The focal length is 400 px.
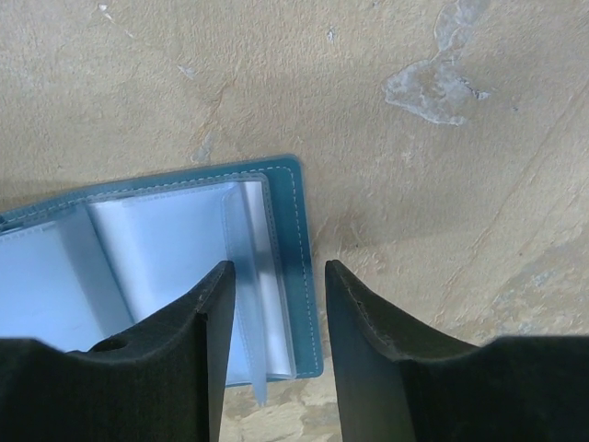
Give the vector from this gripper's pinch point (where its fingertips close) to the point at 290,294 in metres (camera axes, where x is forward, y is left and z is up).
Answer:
(0.017, -0.004, -0.013)

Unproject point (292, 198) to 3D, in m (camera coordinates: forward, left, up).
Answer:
(0.147, 0.001, 0.008)

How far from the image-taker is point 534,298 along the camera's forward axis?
0.616 feet

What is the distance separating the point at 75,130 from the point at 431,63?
117mm

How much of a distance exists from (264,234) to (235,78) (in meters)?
0.056

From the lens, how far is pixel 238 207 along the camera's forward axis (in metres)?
0.145

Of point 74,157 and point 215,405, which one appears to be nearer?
point 215,405

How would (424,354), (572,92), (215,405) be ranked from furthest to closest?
(572,92), (215,405), (424,354)

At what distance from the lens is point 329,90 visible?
13.2 cm

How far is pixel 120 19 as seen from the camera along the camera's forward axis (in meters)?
0.114

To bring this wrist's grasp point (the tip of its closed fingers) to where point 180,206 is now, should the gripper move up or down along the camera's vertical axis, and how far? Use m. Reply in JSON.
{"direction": "up", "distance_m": 0.023}

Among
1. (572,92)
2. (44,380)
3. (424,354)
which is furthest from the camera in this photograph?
(572,92)

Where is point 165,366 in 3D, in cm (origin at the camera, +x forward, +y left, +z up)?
(6.0, 2.0, -2.2)

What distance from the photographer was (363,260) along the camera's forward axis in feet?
0.541

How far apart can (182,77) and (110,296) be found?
88 millimetres

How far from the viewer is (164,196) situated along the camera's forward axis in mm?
140

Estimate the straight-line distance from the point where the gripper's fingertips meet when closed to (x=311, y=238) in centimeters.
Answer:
1.8

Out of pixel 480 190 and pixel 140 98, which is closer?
pixel 140 98

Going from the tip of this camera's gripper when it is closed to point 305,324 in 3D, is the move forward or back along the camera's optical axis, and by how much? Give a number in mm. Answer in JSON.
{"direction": "forward", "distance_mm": 25}

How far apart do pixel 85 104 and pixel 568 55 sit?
160 millimetres

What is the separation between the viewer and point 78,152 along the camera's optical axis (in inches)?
5.11

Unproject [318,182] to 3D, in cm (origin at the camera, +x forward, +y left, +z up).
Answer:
(14.6, -0.9, 1.4)

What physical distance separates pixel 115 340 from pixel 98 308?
8.8cm

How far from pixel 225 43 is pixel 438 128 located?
7.8cm

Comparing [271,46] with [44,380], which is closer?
[44,380]

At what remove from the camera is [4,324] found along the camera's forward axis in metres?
0.149

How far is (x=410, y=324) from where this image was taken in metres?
0.087
